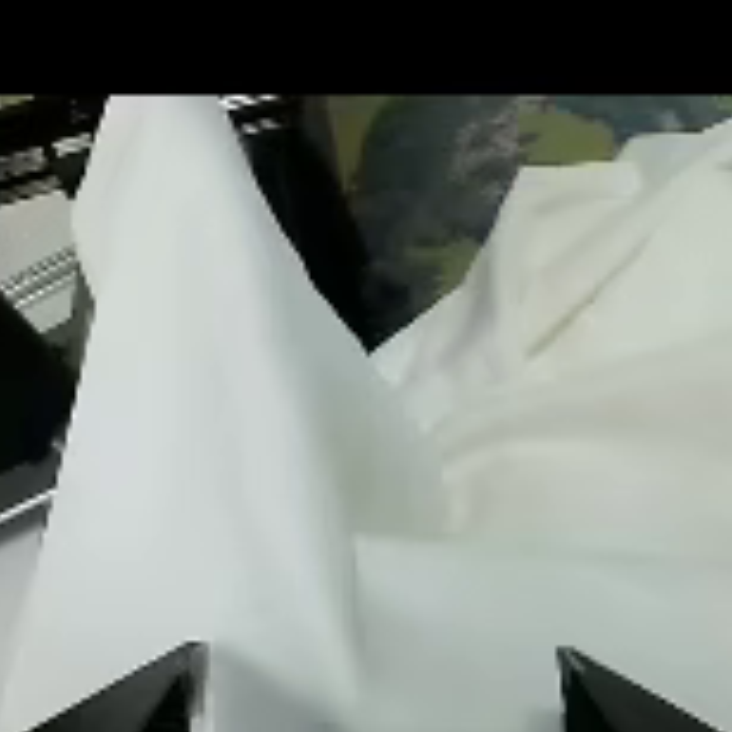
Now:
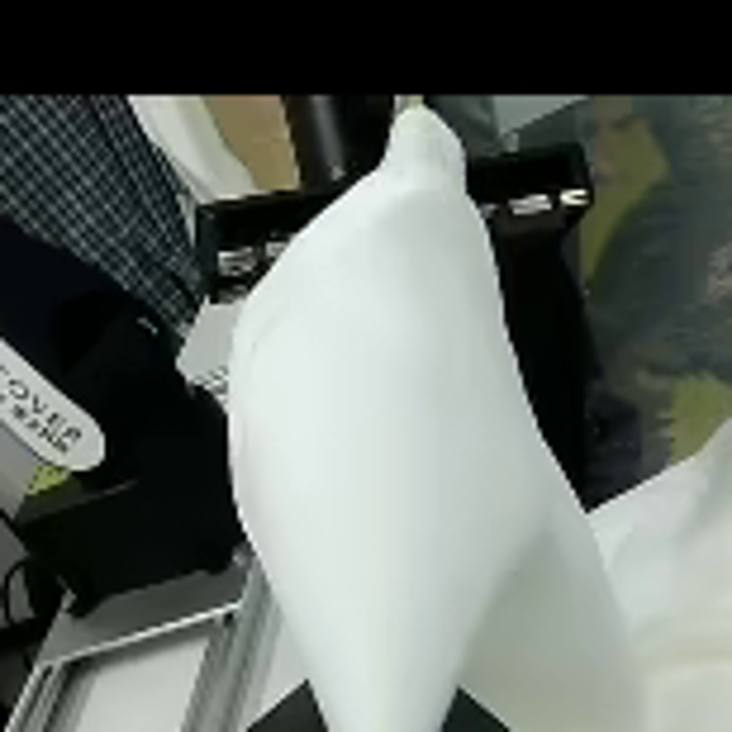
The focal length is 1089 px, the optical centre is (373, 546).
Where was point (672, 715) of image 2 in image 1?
[466, 494]
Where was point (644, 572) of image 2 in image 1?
[428, 388]
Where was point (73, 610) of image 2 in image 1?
out of view
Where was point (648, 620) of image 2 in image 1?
[437, 425]
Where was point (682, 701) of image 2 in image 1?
[473, 482]
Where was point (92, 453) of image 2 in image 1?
out of view
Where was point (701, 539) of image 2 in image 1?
[472, 352]
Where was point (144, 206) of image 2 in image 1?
out of view
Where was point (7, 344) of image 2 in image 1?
out of view
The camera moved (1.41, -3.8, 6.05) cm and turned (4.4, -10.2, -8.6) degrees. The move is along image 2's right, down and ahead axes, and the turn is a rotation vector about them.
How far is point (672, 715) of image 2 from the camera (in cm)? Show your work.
In image 1: (466, 494)
Lens distortion: small
Corrected for the turn = (466, 494) rotated by (-4.4, 10.2, 8.6) degrees = (666, 607)
Disparity in y = 607 - 715 = -108 px
Pixels from centre = 607 - 546 = 61 px
Depth = (focal length * move down - pixels from centre * move ahead) / disparity = (1089 * (-3.8) - 61 * 6.05) / (-108) = (-4138.2 - 369.05) / (-108) = -4507.25 / (-108) = 41.7 cm
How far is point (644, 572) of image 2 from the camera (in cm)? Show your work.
In image 1: (428, 388)
Lens distortion: small
Corrected for the turn = (428, 388) rotated by (-4.4, 10.2, 8.6) degrees = (642, 494)
Disparity in y = 494 - 572 = -78 px
Pixels from centre = 494 - 546 = -52 px
Depth = (focal length * move down - pixels from centre * move ahead) / disparity = (1089 * (-3.8) - (-52) * 6.05) / (-78) = (-4138.2 - (-314.6)) / (-78) = -3823.6 / (-78) = 49.0 cm
